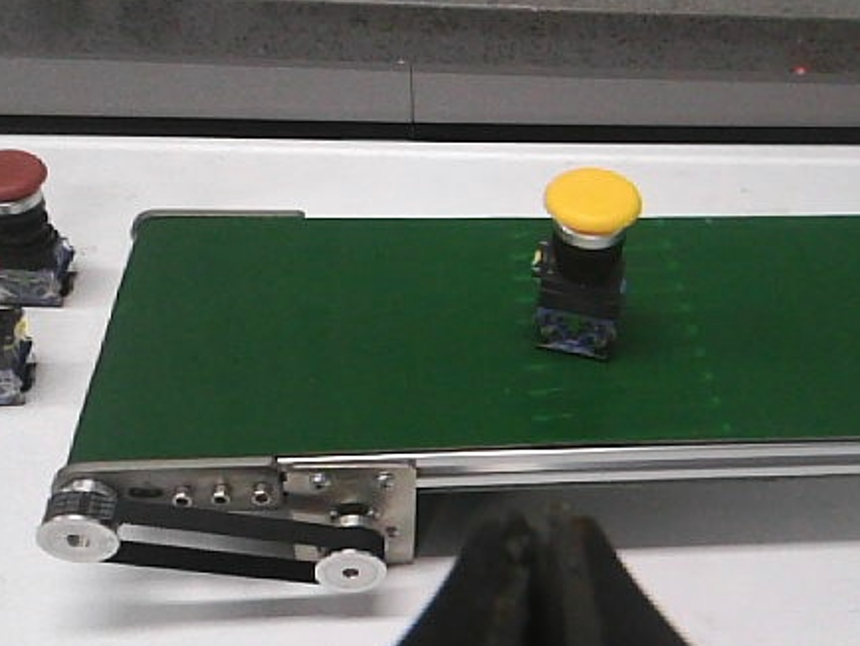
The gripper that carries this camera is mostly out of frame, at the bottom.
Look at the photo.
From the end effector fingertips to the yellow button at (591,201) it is 29 cm.
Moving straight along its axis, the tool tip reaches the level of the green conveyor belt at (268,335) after 30 cm.
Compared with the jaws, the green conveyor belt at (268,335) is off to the left.
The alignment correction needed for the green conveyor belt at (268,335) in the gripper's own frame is 11 cm left and 6 cm down.
